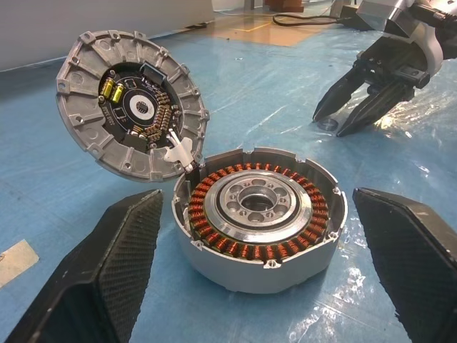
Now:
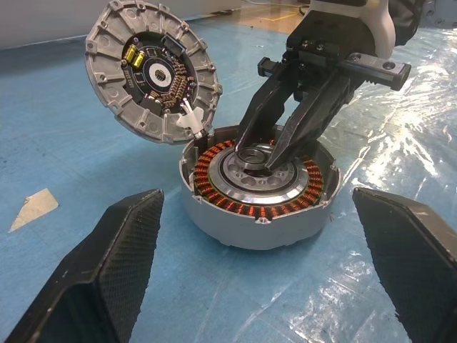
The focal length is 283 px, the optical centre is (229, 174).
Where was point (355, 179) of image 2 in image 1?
hidden
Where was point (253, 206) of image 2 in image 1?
[259, 245]
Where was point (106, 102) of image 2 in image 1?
[84, 146]
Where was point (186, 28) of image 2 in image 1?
[166, 54]
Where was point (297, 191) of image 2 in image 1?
[302, 222]
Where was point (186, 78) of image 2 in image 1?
[170, 107]
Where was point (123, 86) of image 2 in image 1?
[103, 125]
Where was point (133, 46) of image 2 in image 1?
[110, 80]
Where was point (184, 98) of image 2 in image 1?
[170, 129]
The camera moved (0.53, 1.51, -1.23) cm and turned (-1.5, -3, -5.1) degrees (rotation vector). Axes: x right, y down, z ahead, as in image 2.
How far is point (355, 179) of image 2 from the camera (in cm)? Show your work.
Same point in image 1: hidden, so can't triangulate
Depth by eye: about 20.6 cm
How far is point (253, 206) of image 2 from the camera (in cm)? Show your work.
Same point in image 1: (259, 245)
Lens distortion: small
Without the rotation = (259, 245) rotated by (1.5, 3, 5.1) degrees = (268, 241)
Parallax in y = 241 - 206 = 35 px
Pixels from centre = 241 - 174 = 67 px
Depth = (focal length * move down - pixels from centre * move ahead) / parallax = (283 * 1.51 - 67 * (-1.23)) / 35 = (427.33 - (-82.41)) / 35 = 509.74 / 35 = 14.6 cm
